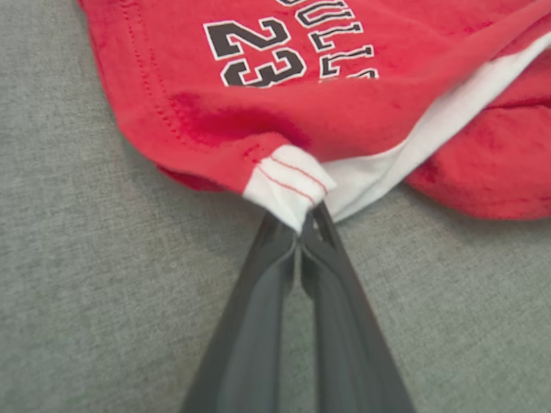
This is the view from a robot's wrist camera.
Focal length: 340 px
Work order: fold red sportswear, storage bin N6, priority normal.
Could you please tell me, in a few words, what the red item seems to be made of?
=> Soft fabric
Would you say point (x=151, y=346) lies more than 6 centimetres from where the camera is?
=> yes
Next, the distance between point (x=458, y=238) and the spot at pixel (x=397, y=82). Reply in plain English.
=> Approximately 7.0 centimetres.
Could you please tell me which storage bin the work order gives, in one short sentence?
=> The work order gives storage bin N6.
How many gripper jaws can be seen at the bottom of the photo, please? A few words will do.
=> Two gripper jaws
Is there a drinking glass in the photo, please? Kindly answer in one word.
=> No
